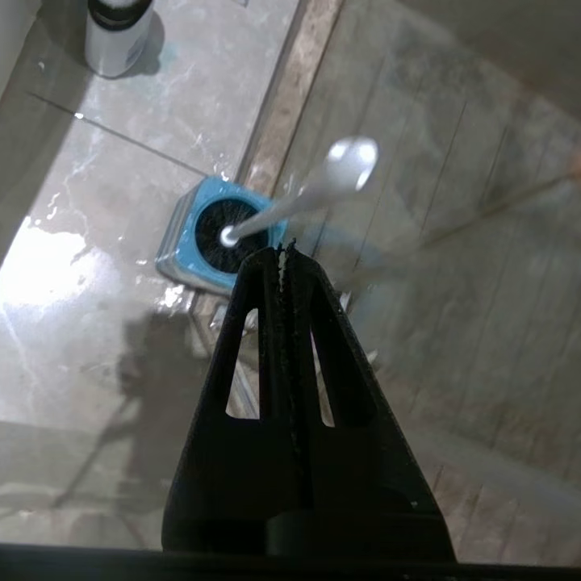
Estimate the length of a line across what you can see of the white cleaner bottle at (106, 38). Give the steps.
True size ≈ 6.9 cm
Edges: (85, 38), (146, 38)
Size in pixels = 146 − 85 = 61 px
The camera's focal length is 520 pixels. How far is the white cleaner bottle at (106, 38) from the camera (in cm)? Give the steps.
Depth = focal length × true size ÷ size in pixels = 520 × 6.9 ÷ 61 = 58.8 cm
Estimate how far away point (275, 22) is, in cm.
73.0
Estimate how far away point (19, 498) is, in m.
0.643
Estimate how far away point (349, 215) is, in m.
0.729
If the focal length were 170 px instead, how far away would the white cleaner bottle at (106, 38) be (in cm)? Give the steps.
Depth = focal length × true size ÷ size in pixels = 170 × 6.9 ÷ 61 = 19.2 cm
